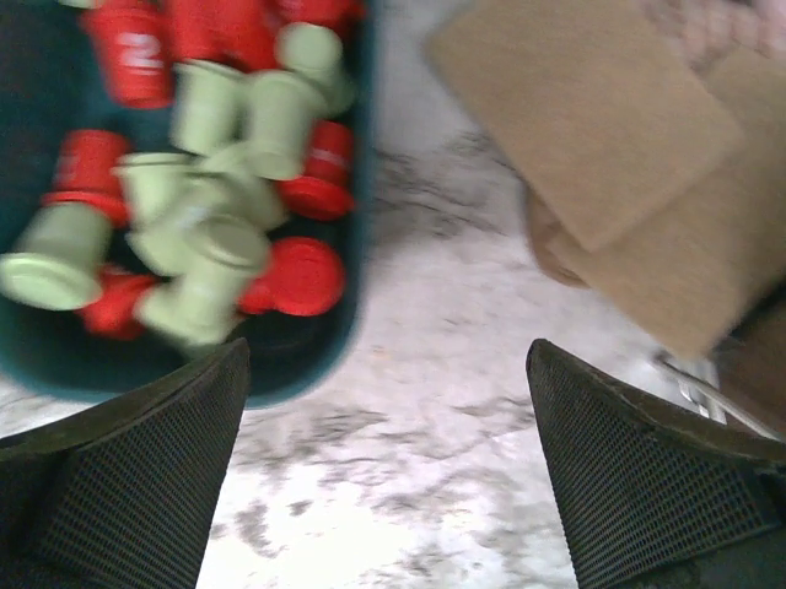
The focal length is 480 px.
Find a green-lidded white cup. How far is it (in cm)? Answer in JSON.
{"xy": [50, 270], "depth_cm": 19.8}
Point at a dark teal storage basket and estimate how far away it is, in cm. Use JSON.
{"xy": [53, 95], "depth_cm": 22.9}
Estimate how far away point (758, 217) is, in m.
0.248
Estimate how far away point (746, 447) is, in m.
0.070
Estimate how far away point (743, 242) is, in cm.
24.8
